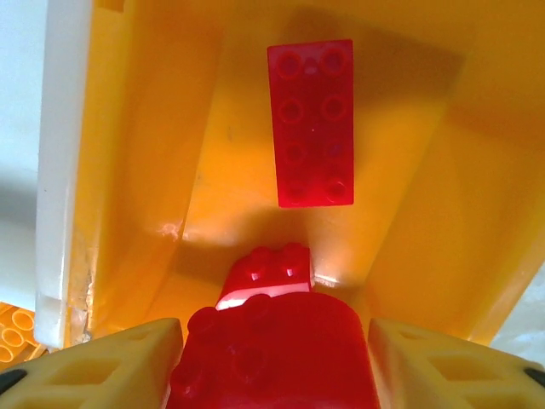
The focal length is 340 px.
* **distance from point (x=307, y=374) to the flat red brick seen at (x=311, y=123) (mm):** 87
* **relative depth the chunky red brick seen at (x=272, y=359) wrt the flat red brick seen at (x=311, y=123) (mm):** -50
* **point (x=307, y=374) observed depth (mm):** 73
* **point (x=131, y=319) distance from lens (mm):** 134
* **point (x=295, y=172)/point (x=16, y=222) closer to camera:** point (x=295, y=172)
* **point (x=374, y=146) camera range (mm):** 151
